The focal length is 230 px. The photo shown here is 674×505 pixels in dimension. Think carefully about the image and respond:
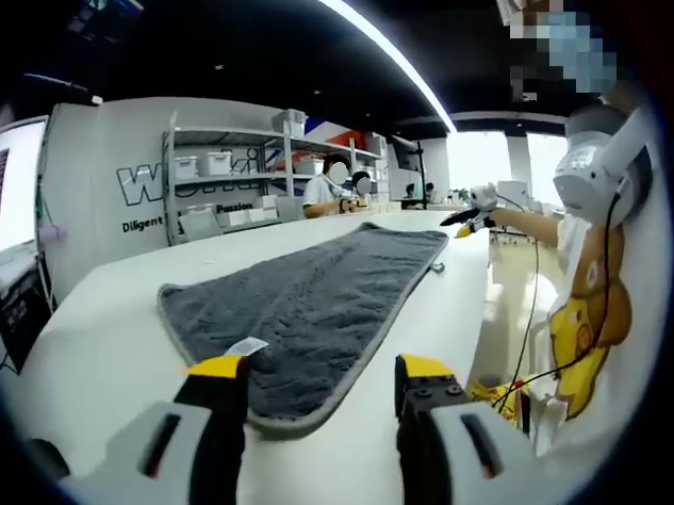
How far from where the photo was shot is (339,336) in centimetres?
19.7

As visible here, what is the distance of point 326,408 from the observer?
0.386 ft

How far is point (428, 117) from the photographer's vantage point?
4.523 meters

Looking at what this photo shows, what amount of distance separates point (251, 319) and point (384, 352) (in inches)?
5.73

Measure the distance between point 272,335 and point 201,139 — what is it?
2.859m

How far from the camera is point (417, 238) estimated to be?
641mm

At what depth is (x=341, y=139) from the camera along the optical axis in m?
4.398

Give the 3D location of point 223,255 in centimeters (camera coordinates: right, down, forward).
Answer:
(-35.7, 0.8, 64.1)

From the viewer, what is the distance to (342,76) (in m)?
2.815

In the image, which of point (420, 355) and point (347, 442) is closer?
point (347, 442)

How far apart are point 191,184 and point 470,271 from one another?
2.687m

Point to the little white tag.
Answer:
[246, 346]

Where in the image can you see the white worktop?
[103, 349]

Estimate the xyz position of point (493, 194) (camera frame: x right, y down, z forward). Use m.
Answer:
(0.444, -0.165, 0.509)

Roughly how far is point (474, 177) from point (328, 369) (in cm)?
603.2

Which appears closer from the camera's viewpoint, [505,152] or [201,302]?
[201,302]

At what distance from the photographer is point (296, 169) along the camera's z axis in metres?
3.434

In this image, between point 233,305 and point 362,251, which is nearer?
point 233,305

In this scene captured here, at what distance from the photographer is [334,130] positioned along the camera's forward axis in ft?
13.890
